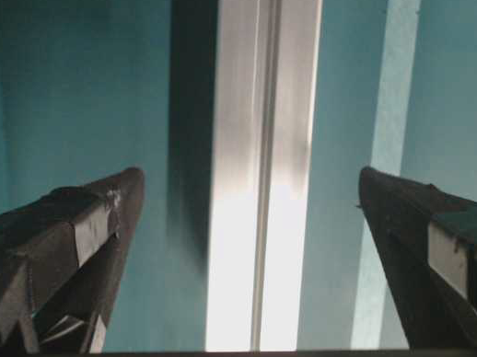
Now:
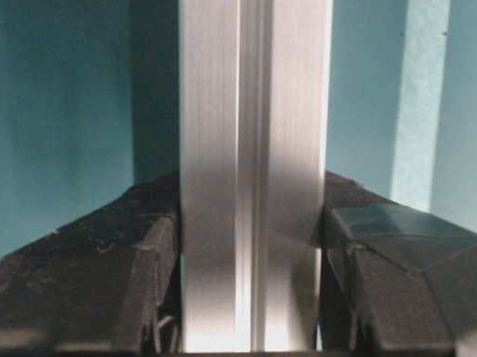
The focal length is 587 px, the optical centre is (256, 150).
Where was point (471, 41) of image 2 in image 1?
[437, 20]
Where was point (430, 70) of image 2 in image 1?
[405, 41]
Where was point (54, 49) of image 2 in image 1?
[116, 14]
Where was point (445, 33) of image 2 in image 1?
[418, 13]
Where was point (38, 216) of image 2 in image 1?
[95, 146]
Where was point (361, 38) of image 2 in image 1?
[353, 14]
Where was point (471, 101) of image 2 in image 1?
[437, 66]
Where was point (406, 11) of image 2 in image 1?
out of view
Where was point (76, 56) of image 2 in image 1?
[133, 20]
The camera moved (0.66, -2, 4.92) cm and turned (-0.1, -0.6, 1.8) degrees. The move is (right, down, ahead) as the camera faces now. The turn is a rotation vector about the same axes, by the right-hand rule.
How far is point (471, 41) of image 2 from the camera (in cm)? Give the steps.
Same point in image 1: (437, 20)
Lens distortion: small
With the camera's turn undone = (437, 20) rotated by (0.1, 0.6, -1.8) degrees = (440, 13)
Shift in x = 440 − 471 = -31 px
Pixels from centre = 440 − 256 = 184 px
Depth = (focal length × move right − pixels from centre × move ahead) ÷ shift = (587 × 0.66 − 184 × 4.92) ÷ (-31) = (387.42 − 905.28) ÷ (-31) = -517.86 ÷ (-31) = 16.7 cm
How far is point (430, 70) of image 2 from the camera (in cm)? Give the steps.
Same point in image 1: (405, 41)
Lens distortion: small
With the camera's turn undone = (405, 41) rotated by (0.1, 0.6, -1.8) degrees = (408, 35)
Shift in y = 35 − 70 = -35 px
Pixels from centre = 35 − 150 = -115 px
Depth = (focal length × move down − pixels from centre × move ahead) ÷ shift = (587 × (-2) − (-115) × 4.92) ÷ (-35) = (-1174 − (-565.8)) ÷ (-35) = -608.2 ÷ (-35) = 17.4 cm
